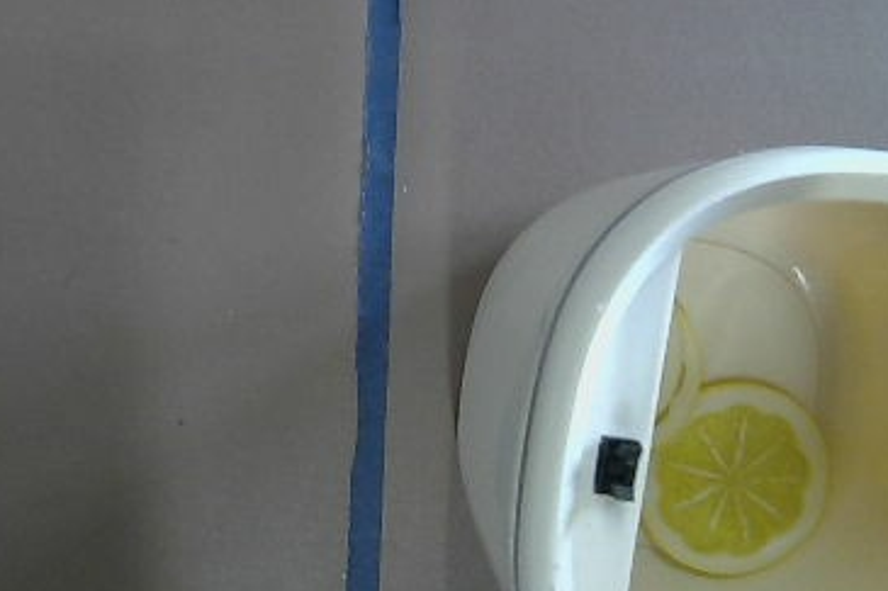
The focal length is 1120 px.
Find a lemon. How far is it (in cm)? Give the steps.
Location: (735, 480)
Opposite edges: (723, 576), (753, 384)
Apparent size = √((753 − 723)² + (576 − 384)²) = 194 px
Actual size ≈ 6.0 cm
Distance = focal length × actual size / apparent size = 1120 × 6.0 / 194 = 34.6 cm
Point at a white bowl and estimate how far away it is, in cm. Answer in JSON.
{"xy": [538, 436], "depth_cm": 21.9}
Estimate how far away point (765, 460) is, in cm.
34.7
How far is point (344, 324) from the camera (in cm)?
34.8
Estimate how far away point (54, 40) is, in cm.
33.9
